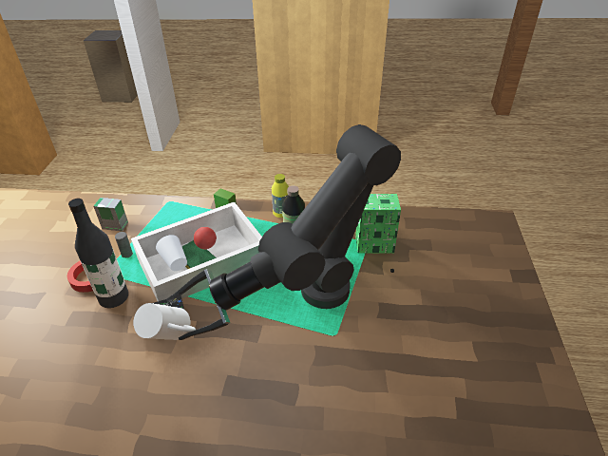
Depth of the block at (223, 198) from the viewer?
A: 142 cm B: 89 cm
A: 142 cm
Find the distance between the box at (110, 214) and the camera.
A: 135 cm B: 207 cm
A: 135 cm
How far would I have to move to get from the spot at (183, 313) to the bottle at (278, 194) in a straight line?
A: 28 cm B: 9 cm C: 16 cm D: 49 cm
D: 49 cm
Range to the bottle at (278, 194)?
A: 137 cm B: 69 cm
A: 137 cm
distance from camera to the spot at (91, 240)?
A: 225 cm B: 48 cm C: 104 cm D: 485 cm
C: 104 cm
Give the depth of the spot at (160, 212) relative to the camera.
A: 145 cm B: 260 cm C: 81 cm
A: 145 cm
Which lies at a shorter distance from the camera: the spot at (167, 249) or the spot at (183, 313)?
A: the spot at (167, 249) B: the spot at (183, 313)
B: the spot at (183, 313)
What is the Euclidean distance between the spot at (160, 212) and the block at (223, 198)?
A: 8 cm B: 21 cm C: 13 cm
B: 21 cm
